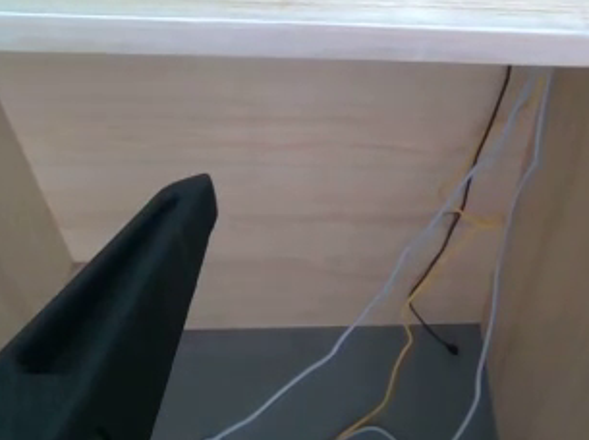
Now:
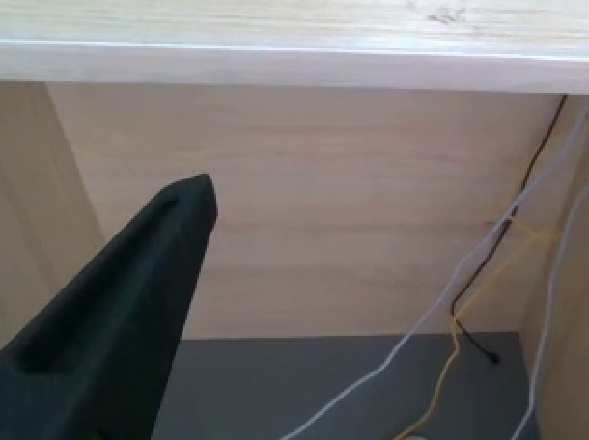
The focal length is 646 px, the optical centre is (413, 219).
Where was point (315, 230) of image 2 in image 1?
[267, 220]
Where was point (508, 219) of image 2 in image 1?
[455, 210]
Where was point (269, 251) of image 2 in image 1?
[222, 242]
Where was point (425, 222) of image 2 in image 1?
[376, 213]
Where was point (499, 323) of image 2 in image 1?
[457, 314]
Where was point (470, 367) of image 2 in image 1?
[427, 358]
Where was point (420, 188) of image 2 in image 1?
[367, 178]
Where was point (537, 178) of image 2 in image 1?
[483, 168]
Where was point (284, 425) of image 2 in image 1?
[240, 414]
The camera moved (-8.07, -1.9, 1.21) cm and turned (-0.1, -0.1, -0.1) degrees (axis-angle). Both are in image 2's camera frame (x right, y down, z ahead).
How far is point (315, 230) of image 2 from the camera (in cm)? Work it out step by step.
Match in image 1: (267, 220)
Lens distortion: small
Without the rotation = (267, 220) rotated by (0.1, 0.1, 0.1) degrees = (268, 219)
Parallax in x = 268 - 315 = -47 px
Pixels from centre = 268 - 413 = -145 px
Depth = (focal length × move right - pixels from centre × move ahead) / parallax = (646 × (-8.07) - (-145) × 1.21) / (-47) = (-5213.22 - (-175.45)) / (-47) = -5037.77 / (-47) = 107.2 cm
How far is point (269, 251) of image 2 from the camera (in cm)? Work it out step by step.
Match in image 1: (222, 242)
Lens distortion: small
Without the rotation = (222, 242) rotated by (0.1, 0.1, 0.1) degrees = (223, 241)
Parallax in x = 223 - 269 = -46 px
Pixels from centre = 223 - 413 = -190 px
Depth = (focal length × move right - pixels from centre × move ahead) / parallax = (646 × (-8.07) - (-190) × 1.21) / (-46) = (-5213.22 - (-229.9)) / (-46) = -4983.32 / (-46) = 108.3 cm
